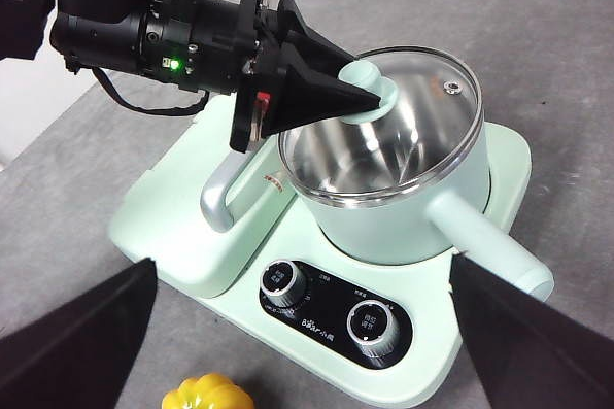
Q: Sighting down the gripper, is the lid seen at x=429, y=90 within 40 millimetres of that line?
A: No
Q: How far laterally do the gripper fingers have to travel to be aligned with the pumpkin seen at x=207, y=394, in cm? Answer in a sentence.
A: The lateral shift required before the jaws line up with the pumpkin seen at x=207, y=394 is 7.3 centimetres left.
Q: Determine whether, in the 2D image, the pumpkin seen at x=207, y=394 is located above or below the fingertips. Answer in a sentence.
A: In the 2D image, the pumpkin seen at x=207, y=394 is below the fingertips.
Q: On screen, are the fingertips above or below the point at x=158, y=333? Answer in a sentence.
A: In the photo, the fingertips are above the point at x=158, y=333.
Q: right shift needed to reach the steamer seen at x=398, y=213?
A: Yes
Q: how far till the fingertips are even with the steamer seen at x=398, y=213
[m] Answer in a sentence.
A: Along the gripper's pointing direction, the steamer seen at x=398, y=213 lies ahead of the fingertips by 0.173 metres.
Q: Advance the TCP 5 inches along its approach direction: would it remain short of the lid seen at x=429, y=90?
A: Yes
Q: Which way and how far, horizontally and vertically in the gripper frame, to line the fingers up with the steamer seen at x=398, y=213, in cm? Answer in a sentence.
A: To center the steamer seen at x=398, y=213 on the tool axis, the gripper moves 6.3 centimetres right and 7.4 centimetres down.
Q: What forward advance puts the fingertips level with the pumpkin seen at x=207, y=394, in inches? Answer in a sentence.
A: Measured along the approach axis, the fingertips are short of the pumpkin seen at x=207, y=394 by 6.4 inches.
